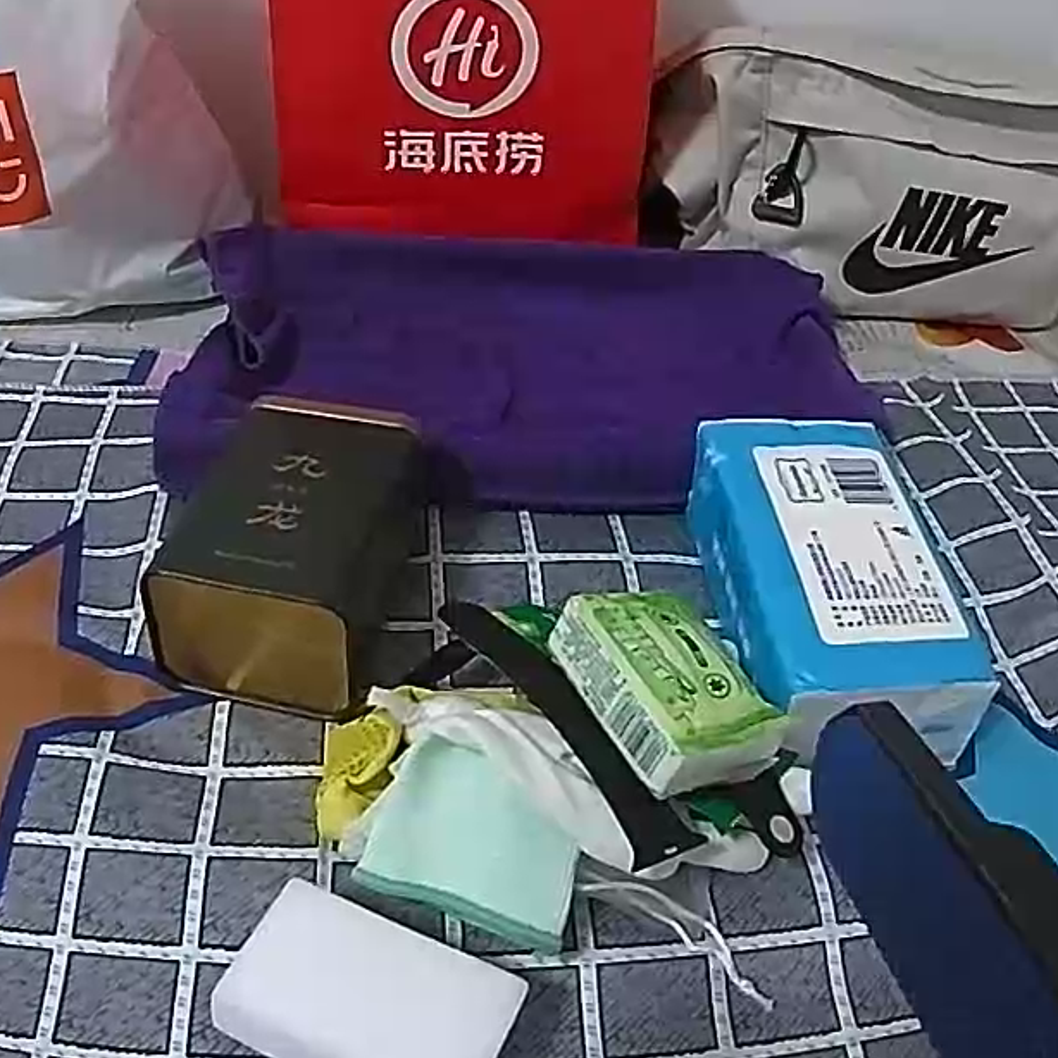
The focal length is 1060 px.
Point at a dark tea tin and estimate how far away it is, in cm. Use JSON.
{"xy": [290, 574], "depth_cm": 36.9}
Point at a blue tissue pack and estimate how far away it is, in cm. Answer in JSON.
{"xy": [836, 569], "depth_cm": 37.6}
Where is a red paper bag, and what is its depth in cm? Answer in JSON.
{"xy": [462, 40], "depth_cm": 58.6}
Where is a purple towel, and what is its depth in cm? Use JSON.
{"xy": [514, 362], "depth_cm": 59.2}
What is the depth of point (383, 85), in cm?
60.6
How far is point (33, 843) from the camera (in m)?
0.336
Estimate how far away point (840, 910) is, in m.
0.310
